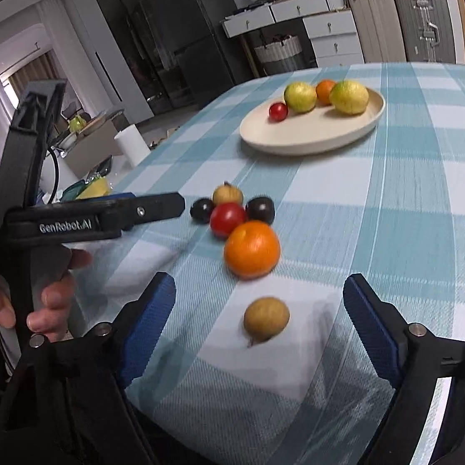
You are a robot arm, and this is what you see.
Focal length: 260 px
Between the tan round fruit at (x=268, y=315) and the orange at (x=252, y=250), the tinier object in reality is the tan round fruit.
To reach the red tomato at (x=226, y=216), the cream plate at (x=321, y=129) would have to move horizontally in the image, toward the left.
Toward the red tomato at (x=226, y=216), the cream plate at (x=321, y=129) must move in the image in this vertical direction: down.
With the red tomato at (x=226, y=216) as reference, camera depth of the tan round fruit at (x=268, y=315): closer.
